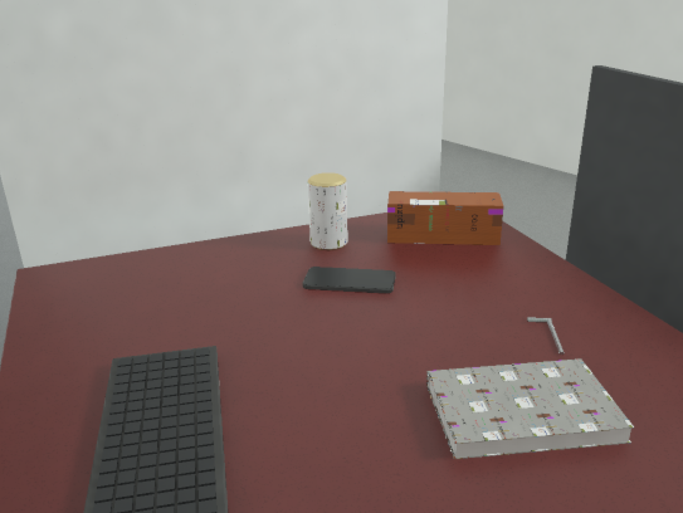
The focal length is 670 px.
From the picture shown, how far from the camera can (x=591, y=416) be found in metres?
0.70

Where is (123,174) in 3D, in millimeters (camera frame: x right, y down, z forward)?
(-411, -156, 1264)

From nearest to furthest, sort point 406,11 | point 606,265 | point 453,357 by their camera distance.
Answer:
1. point 453,357
2. point 406,11
3. point 606,265

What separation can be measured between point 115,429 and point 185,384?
0.328 ft

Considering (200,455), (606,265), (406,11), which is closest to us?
(200,455)

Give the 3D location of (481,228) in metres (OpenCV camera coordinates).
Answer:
(0.241, -0.049, 1.153)

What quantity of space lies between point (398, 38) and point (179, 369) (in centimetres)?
84.4

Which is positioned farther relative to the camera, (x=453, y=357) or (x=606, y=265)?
(x=606, y=265)

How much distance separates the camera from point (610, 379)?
31.48 inches

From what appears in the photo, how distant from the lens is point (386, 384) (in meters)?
0.80

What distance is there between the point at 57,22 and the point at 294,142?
0.47 m

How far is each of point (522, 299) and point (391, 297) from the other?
0.19m

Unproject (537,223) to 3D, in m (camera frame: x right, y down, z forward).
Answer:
(0.838, -0.142, 2.850)

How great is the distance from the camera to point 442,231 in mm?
1163

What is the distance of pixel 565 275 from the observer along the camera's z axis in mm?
1051

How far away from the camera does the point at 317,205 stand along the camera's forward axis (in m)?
1.12

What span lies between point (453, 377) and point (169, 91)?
782mm

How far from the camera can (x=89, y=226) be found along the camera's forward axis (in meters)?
1.28

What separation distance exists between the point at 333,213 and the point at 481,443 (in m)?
0.55

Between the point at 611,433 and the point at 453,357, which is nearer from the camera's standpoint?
the point at 611,433

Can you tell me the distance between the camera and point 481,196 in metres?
1.17

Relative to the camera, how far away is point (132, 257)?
1151 millimetres

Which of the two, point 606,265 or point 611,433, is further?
point 606,265
